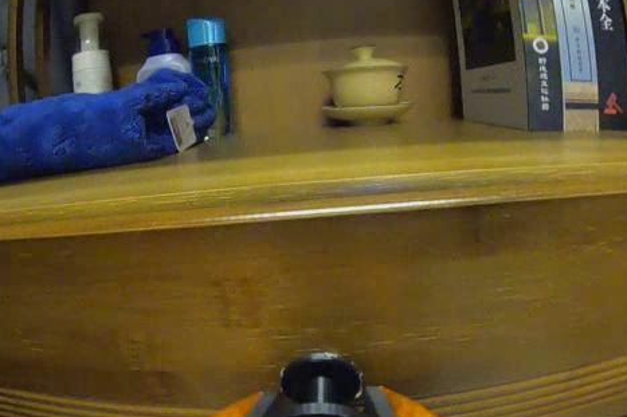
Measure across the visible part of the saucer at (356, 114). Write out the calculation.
Actual span ≈ 7.9 cm
Opposite edges: (327, 116), (407, 110)
Span in the image = √((407 − 327)² + (116 − 110)²) = 80 px
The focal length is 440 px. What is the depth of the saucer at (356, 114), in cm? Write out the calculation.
Distance from the camera = focal length × actual span / span in the image = 440 × 7.9 / 80 = 43.5 cm
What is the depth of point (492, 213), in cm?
14.3
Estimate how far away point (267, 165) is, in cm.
20.0
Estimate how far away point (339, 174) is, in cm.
15.7
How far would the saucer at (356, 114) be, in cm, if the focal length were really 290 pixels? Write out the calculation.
Distance from the camera = focal length × actual span / span in the image = 290 × 7.9 / 80 = 28.6 cm
